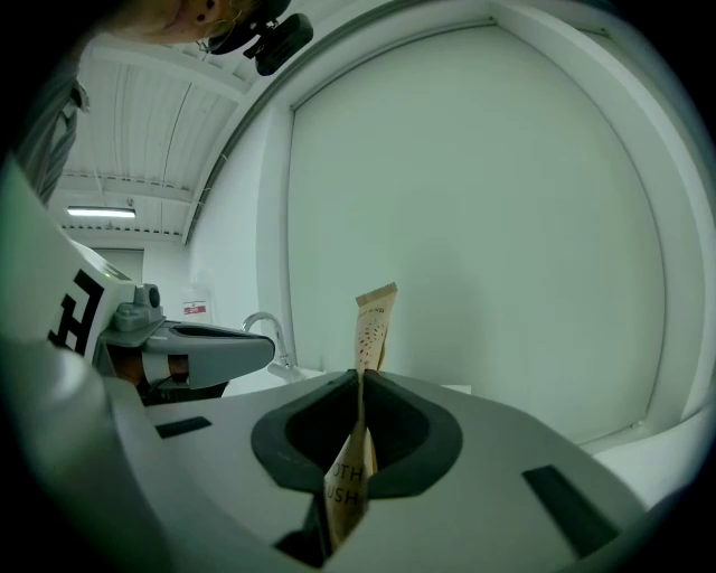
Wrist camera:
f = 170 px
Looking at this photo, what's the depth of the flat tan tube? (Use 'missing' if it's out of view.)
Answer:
Approximately 0.134 m.
